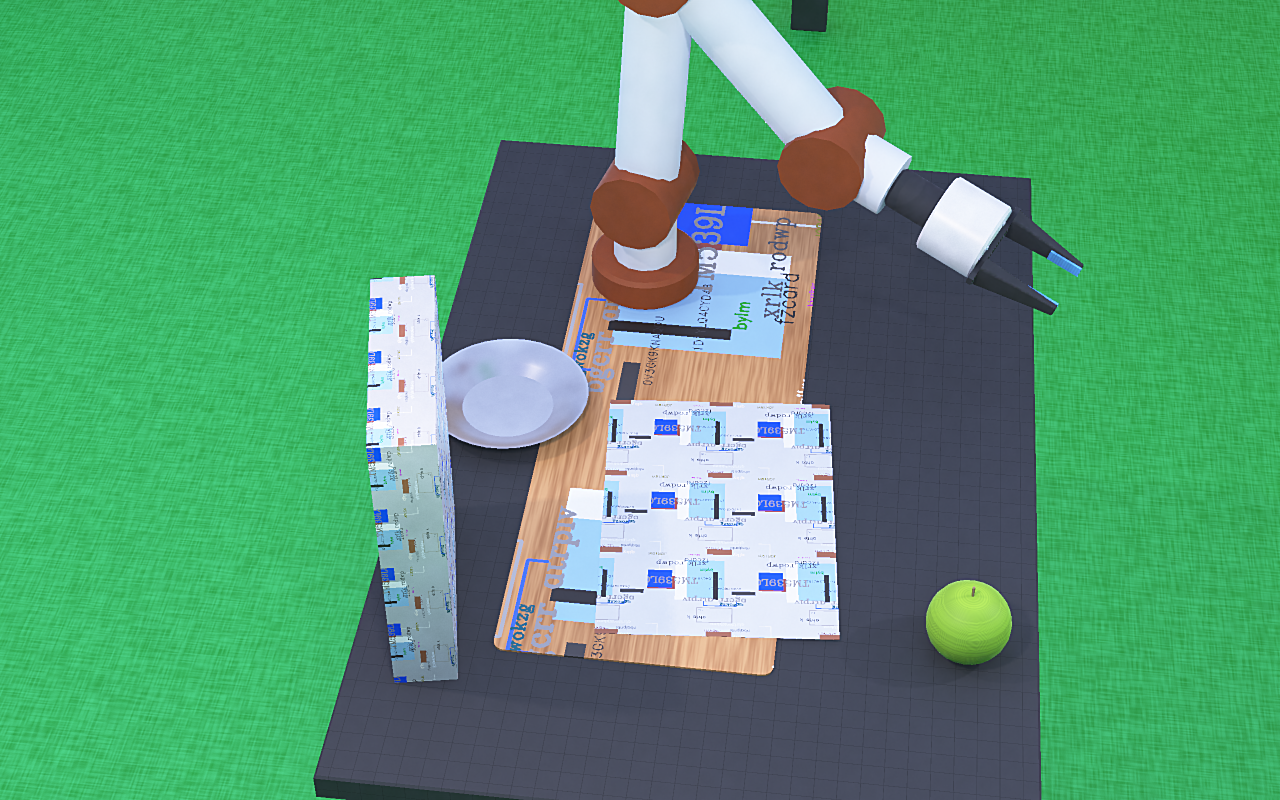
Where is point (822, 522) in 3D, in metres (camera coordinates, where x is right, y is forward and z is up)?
(0.165, 1.939, -0.111)

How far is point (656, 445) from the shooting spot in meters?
2.013

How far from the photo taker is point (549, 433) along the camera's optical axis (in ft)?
6.565

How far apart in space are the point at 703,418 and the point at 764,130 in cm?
203.5

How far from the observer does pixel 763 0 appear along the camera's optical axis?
4333 mm

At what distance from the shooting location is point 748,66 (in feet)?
6.471

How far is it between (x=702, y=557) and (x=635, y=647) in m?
0.121

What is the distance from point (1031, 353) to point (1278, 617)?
1.187m

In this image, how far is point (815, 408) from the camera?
2.051 meters

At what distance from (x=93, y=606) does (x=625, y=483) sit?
140.8 cm

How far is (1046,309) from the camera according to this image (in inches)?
79.16

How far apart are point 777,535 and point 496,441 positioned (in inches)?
11.01

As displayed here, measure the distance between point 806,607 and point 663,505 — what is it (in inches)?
6.90

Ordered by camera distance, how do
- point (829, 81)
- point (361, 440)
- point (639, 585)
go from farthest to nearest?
point (829, 81)
point (361, 440)
point (639, 585)

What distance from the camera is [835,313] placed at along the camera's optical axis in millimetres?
2158

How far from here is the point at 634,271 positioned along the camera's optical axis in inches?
84.61

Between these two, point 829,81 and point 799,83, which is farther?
point 829,81

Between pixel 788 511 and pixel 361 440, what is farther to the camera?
pixel 361 440

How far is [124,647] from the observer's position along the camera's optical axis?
306.7 centimetres

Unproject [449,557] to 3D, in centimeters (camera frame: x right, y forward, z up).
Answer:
(-15.6, 176.1, -12.9)

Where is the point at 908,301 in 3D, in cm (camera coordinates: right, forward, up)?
(27.2, 217.2, 10.0)

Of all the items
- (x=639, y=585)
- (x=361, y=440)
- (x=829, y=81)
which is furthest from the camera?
(x=829, y=81)
